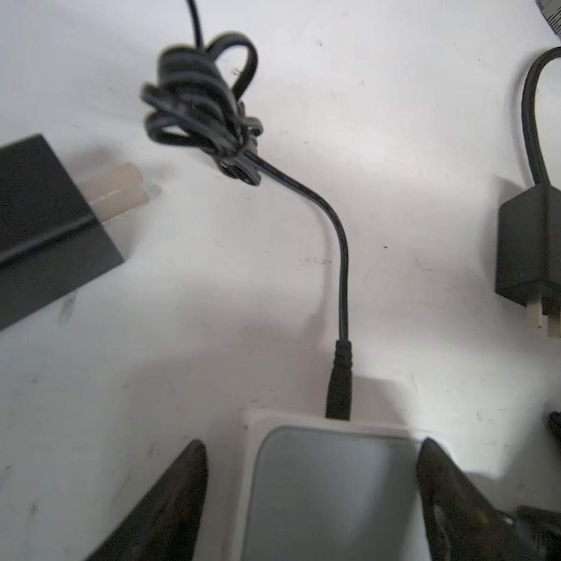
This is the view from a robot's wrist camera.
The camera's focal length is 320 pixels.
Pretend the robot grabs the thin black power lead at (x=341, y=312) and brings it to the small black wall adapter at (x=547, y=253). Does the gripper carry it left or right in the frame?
Right.
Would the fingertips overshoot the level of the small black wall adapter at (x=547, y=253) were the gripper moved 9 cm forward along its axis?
Yep.
